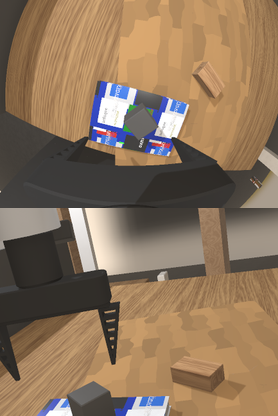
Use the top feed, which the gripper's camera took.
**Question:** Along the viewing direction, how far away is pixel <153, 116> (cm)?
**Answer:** The camera is 22.3 cm from pixel <153, 116>.

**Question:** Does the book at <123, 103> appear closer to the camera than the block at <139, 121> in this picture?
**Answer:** No

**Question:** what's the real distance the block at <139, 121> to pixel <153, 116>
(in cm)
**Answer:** Approximately 4.8 cm.

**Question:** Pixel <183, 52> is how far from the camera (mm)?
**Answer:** Somewhere near 217 mm.

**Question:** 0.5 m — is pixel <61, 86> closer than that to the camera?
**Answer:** Yes

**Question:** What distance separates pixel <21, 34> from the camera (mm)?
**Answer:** Estimated at 171 mm.

